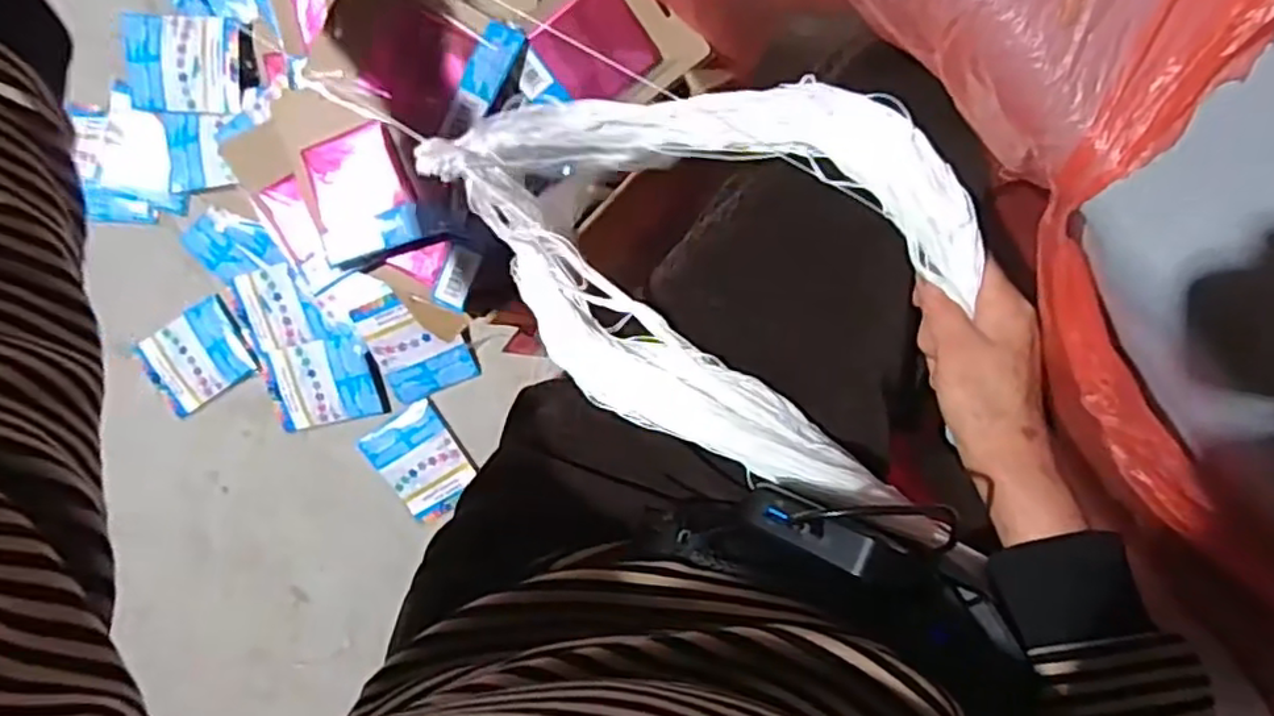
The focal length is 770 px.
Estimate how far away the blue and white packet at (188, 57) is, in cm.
96.3
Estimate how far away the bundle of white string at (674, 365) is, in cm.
44.7
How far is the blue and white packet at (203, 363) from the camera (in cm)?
105.6
